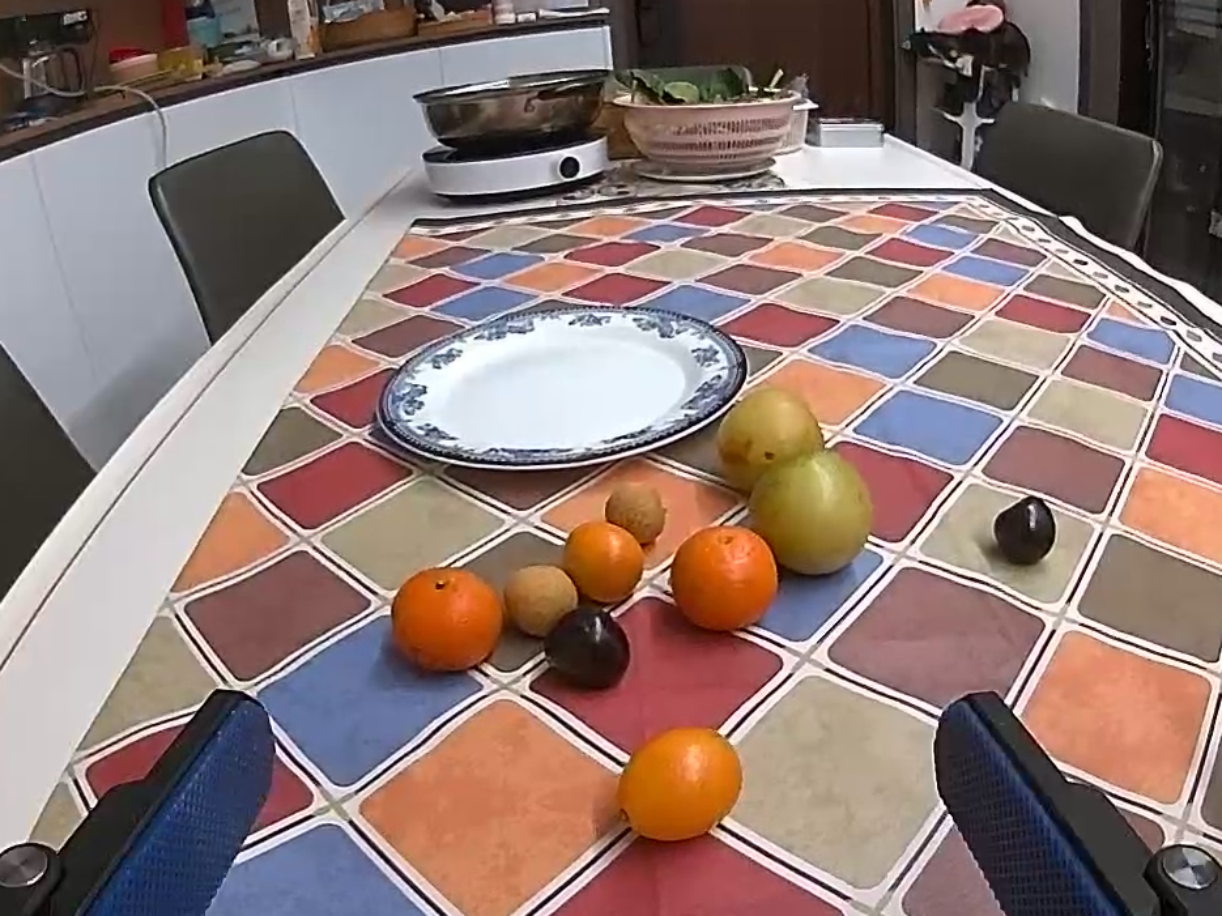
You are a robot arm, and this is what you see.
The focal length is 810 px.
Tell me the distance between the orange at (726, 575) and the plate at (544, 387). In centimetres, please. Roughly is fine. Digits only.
24
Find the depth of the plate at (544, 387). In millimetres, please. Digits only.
488
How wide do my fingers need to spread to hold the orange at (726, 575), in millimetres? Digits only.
40
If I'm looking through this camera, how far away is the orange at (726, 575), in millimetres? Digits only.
286
